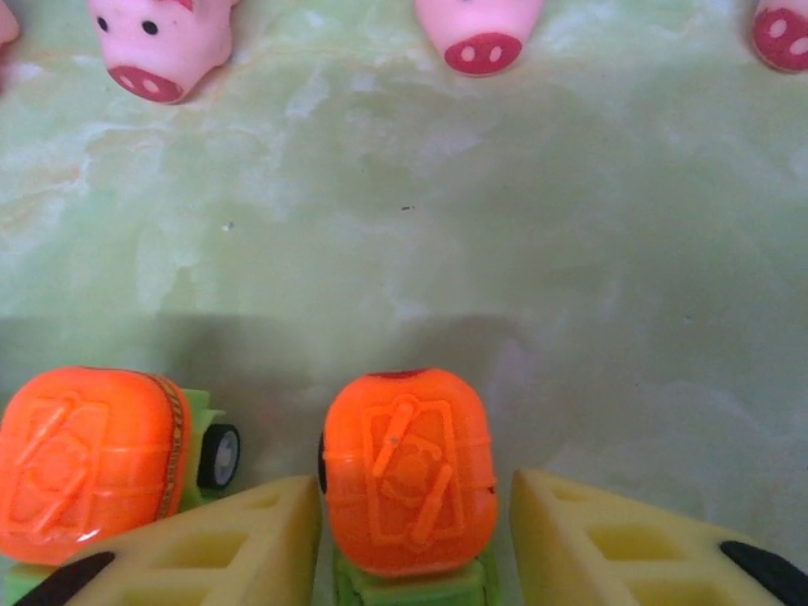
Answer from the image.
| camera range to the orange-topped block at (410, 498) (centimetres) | 7 |
